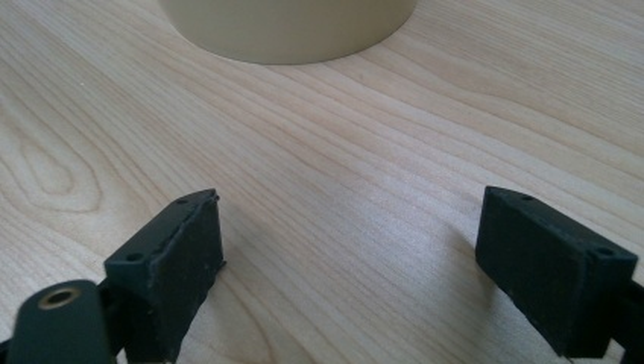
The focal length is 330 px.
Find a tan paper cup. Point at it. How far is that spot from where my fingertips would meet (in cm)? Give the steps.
Where the fingertips would meet: at (347, 207), depth: about 11.2 cm
Tan paper cup: at (274, 32), depth: about 12.8 cm
Ahead = object depth - fingertip depth = 12.8 - 11.2 = 1.6 cm
Right of the fingertips: about -2.7 cm
Down from the fingertips: about -6.7 cm
Distance = sqrt(ahead^2 + right^2 + down^2) = sqrt(1.6^2 + (-2.7)^2 + (-6.7)^2) = 7.4 cm
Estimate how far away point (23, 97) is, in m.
0.133
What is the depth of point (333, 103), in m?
0.131
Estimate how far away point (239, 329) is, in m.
0.091
